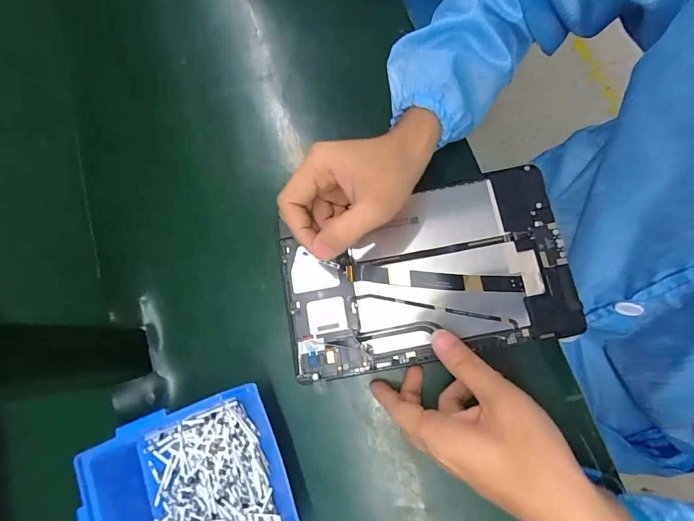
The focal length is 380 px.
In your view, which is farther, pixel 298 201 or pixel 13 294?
pixel 13 294

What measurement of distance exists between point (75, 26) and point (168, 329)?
2.177 ft

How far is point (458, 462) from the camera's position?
0.761 feet

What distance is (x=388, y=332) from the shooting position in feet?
1.056

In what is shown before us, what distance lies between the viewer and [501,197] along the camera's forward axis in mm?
330

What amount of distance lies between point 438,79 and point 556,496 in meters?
0.294

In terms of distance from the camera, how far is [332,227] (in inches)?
10.51

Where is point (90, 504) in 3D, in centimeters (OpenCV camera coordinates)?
(-18.5, 17.6, 28.2)

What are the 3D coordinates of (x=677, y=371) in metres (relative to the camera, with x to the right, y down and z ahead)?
(0.251, 0.084, 0.279)

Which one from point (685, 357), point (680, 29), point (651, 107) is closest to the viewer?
point (680, 29)

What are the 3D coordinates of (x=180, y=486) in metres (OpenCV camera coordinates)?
(-0.143, 0.193, 0.332)

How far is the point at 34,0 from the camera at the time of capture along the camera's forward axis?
2.148ft

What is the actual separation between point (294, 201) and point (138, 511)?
29.5cm

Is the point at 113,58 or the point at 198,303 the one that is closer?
the point at 198,303

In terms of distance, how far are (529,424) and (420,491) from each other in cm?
14.3

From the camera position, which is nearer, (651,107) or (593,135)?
(651,107)

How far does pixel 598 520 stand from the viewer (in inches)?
7.82

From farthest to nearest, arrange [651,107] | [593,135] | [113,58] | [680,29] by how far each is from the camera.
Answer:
1. [113,58]
2. [593,135]
3. [651,107]
4. [680,29]

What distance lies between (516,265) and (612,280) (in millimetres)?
81

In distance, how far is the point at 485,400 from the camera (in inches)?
9.24

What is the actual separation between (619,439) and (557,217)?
0.260m

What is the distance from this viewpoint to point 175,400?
13.78 inches

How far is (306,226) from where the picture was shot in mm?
284
